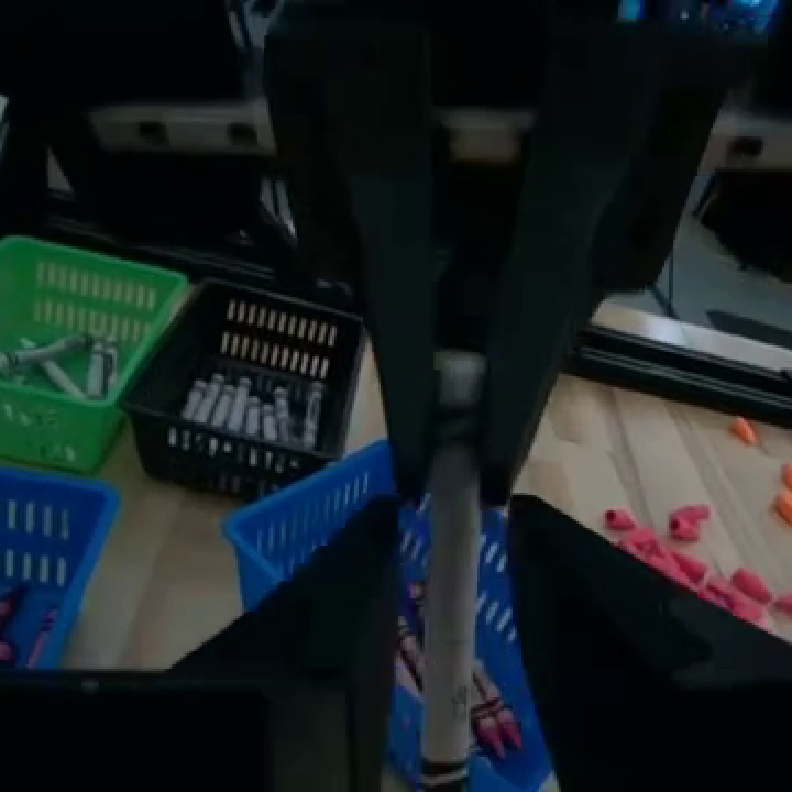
Input: To line the hand up with the blue tray at x=284, y=526, how far left or right, and how far up or down, in millimeters?
Output: The in-plane displacement between the gripper axis and the blue tray at x=284, y=526 amounts to 57 millimetres to the left and 110 millimetres down.
Input: How far ahead of your fingertips is the blue tray at x=284, y=526, counting only the way the gripper faces, in millimeters?
Output: Ignoring sideways offset, the blue tray at x=284, y=526 is ahead of the fingertips along the approach axis by 184 millimetres.
Input: Work out how far the gripper fingertips are from the green tray at x=40, y=289. (Unit: millimeters)
Output: The separation between the fingertips and the green tray at x=40, y=289 measures 427 millimetres.
Input: What side-to-side motion aligns the claw with the grey-white crayon at x=240, y=392, in millimeters?
Output: The left/right displacement of the grey-white crayon at x=240, y=392 relative to the tool tip is 104 millimetres to the left.
Input: How deep is the grey-white crayon at x=240, y=392 relative to the fingertips, in the gripper's pointing direction, in millimeters?
Output: The fingertips would draw level with the grey-white crayon at x=240, y=392 after a forward move of 330 millimetres.
